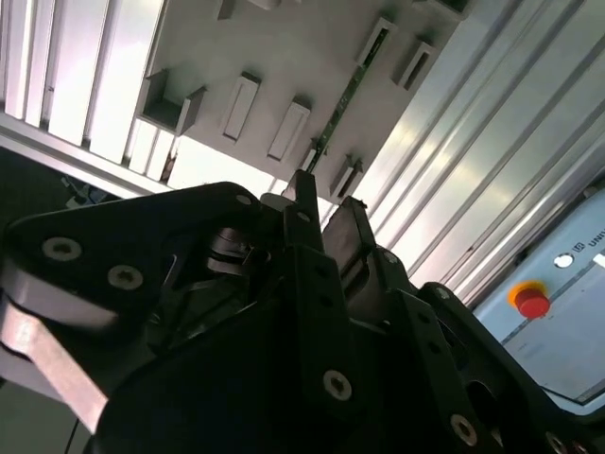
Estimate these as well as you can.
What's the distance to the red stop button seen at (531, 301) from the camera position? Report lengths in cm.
The red stop button seen at (531, 301) is at a depth of 35.9 cm.
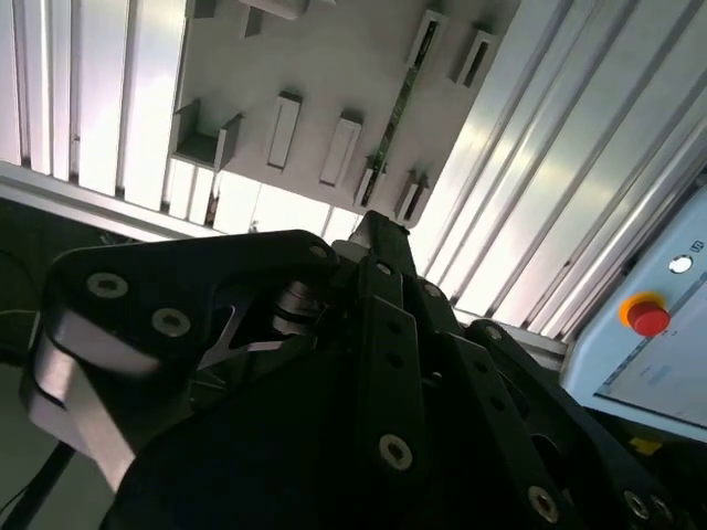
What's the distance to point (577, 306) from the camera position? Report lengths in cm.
Point (577, 306) is at a depth of 41.8 cm.
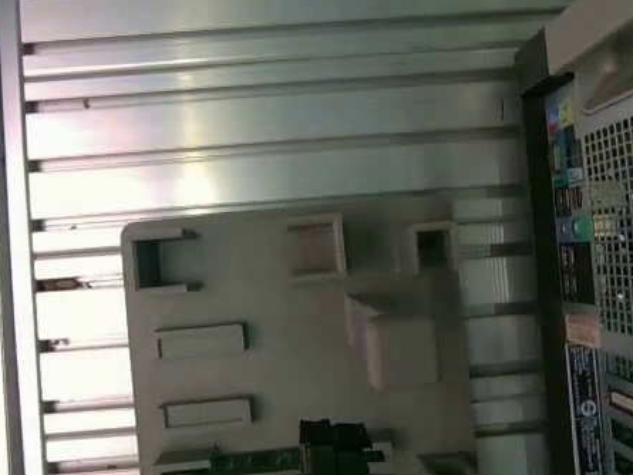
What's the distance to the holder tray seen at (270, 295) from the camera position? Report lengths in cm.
The holder tray seen at (270, 295) is at a depth of 36.3 cm.
